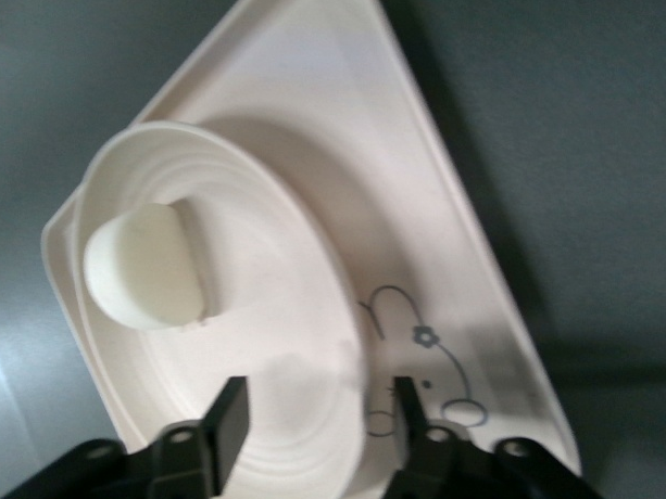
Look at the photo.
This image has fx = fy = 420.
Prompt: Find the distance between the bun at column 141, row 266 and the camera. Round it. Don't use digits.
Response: Twenty centimetres

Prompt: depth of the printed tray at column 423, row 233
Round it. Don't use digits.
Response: Fifteen centimetres

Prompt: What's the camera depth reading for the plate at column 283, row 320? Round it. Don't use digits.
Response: Twenty centimetres

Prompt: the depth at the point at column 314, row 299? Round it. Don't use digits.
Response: Nineteen centimetres

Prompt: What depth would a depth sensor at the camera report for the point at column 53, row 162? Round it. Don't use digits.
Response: Twenty-nine centimetres

